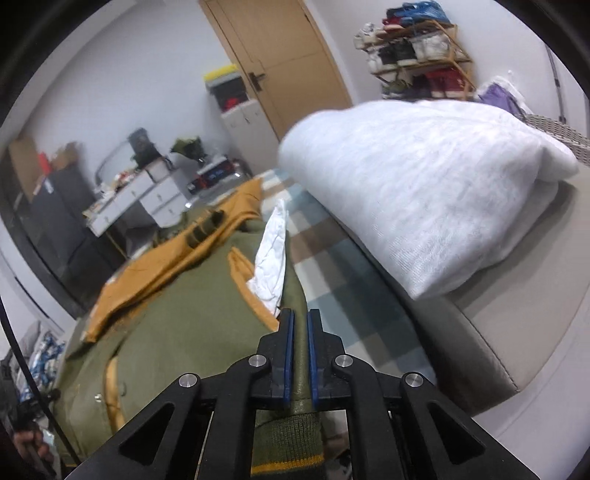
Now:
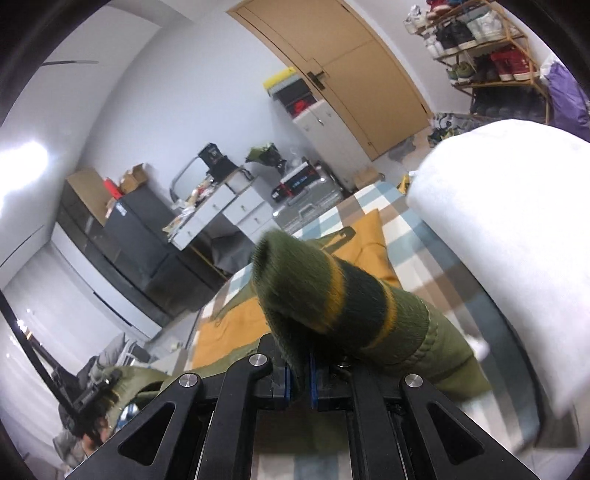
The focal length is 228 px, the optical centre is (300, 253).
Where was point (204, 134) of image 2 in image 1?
[138, 119]
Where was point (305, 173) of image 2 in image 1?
[222, 167]
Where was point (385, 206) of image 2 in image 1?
[275, 185]
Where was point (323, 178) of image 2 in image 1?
[238, 174]
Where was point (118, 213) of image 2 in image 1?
[45, 190]
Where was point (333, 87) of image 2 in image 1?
[269, 90]
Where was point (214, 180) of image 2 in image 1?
[137, 167]
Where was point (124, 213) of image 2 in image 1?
[50, 191]
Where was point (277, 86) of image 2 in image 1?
[216, 80]
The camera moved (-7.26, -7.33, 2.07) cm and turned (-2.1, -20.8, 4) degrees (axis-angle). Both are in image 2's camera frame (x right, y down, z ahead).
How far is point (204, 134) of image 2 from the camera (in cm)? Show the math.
Same point in image 1: (138, 119)
Lens distortion: too large to triangulate
Depth by eye ≈ 168.9 cm
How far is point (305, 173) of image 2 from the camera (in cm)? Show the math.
Same point in image 1: (222, 167)
Lens distortion: too large to triangulate
Depth by eye ≈ 131.1 cm
